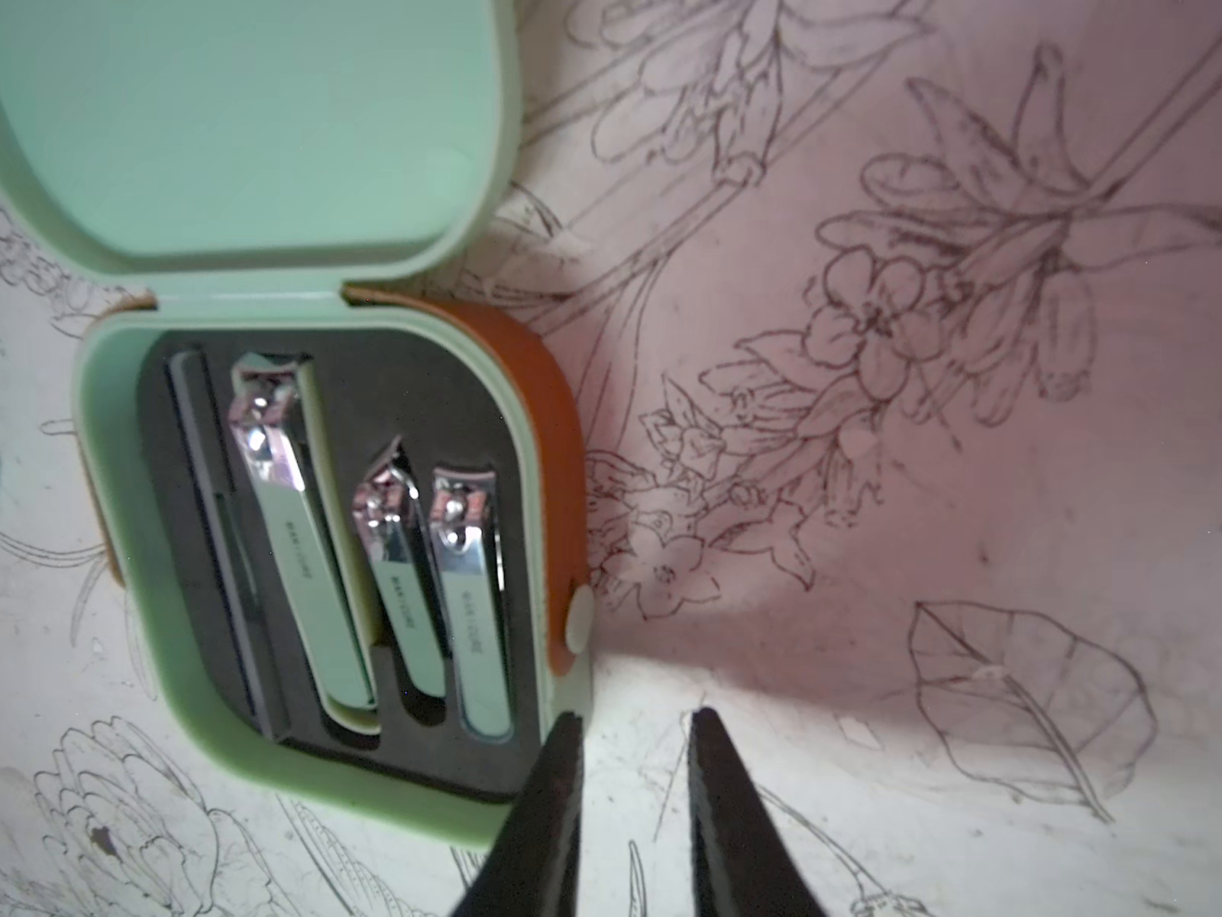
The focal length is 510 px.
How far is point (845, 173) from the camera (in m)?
0.077
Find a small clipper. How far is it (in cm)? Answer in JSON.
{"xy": [460, 520], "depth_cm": 9.2}
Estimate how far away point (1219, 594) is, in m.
0.079
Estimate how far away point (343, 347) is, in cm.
9.1
